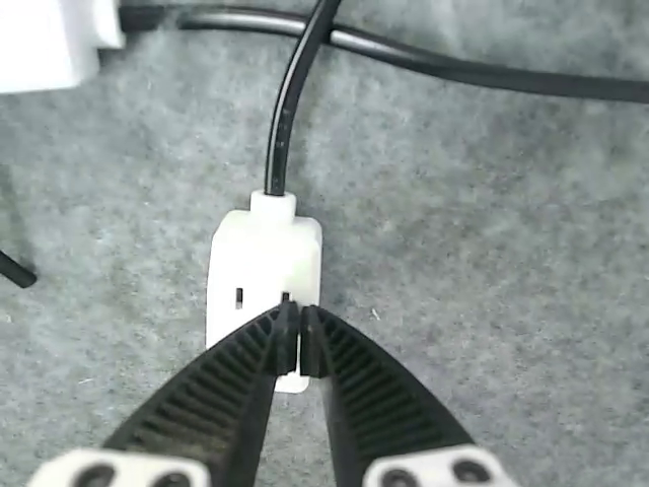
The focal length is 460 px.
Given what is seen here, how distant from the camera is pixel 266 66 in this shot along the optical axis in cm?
11.8

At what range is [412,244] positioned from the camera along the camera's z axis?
139mm

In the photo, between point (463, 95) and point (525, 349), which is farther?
point (525, 349)

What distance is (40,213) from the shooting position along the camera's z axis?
13.1 cm

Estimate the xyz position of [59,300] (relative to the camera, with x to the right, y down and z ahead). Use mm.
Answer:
(-80, 19, 142)

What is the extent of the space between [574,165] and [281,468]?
14.6 cm

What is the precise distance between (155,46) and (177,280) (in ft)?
0.22

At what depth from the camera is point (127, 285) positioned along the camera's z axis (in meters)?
0.14

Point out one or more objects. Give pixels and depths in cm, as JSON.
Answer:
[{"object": "white connector block", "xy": [266, 269], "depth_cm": 12.6}]

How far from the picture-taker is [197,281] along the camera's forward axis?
144 millimetres

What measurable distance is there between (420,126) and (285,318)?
62mm

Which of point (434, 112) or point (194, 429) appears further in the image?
point (434, 112)

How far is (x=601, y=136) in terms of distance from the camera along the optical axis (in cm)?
12.6

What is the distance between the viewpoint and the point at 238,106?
12.2 cm

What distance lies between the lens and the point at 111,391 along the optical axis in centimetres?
16.1

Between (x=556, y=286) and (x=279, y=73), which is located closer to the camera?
(x=279, y=73)

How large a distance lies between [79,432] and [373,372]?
0.423 feet

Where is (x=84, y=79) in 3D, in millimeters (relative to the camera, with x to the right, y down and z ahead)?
(-56, -38, 110)
